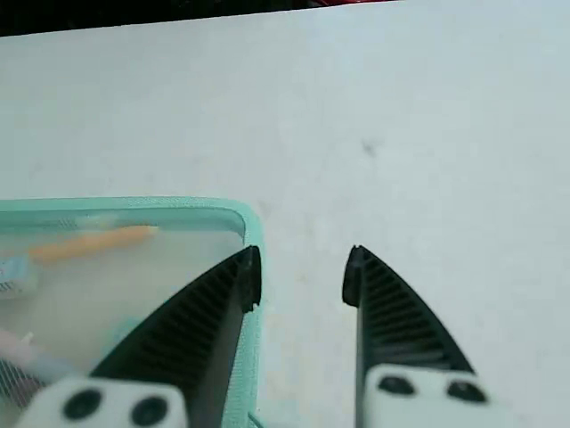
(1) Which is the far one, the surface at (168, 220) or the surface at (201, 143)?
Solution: the surface at (201, 143)
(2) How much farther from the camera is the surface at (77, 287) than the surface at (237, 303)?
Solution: 130 mm
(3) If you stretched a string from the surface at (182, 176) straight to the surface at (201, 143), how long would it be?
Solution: 38 mm
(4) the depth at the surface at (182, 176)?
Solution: 306 mm
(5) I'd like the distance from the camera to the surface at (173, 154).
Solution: 321 mm
